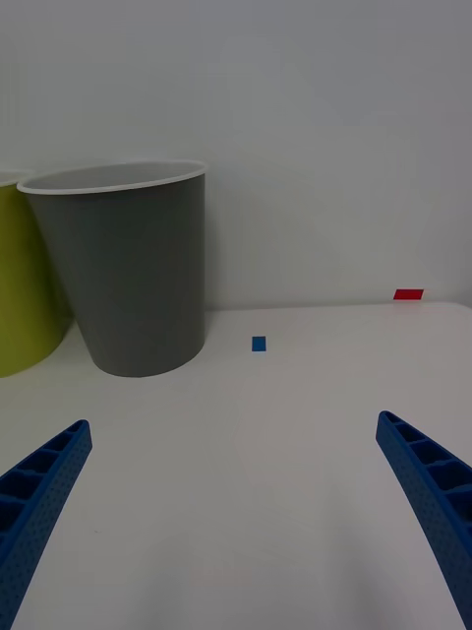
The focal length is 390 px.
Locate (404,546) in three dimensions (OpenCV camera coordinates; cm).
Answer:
(12.7, 16.8, 28.0)

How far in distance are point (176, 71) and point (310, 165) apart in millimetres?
210

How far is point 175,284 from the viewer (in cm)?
44.1

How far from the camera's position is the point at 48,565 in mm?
281

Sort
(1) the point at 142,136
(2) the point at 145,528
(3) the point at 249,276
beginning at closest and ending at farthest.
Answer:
(2) the point at 145,528, (1) the point at 142,136, (3) the point at 249,276

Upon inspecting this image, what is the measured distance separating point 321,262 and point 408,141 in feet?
0.66

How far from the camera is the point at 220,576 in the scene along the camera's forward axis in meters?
0.27

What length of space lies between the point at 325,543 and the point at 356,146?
0.47 metres

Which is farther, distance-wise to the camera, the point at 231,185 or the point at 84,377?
the point at 231,185

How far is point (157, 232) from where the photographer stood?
1.288 ft

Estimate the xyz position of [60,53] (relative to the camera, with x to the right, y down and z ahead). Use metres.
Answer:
(-0.211, -0.325, 0.469)

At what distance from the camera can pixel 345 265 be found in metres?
0.60

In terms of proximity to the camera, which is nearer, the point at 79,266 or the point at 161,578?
the point at 161,578

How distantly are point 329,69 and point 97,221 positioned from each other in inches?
13.73

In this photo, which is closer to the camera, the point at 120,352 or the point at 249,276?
the point at 120,352

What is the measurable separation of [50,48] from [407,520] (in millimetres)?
627

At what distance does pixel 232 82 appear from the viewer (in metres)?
0.48

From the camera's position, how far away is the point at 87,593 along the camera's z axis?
26.4 cm

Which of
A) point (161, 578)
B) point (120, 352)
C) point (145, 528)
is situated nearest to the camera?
point (161, 578)

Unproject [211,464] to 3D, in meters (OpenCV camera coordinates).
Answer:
(-0.019, 0.135, 0.357)

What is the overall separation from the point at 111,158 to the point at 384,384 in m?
0.46

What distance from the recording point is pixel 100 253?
387 millimetres

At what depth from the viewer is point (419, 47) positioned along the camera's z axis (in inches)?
18.26
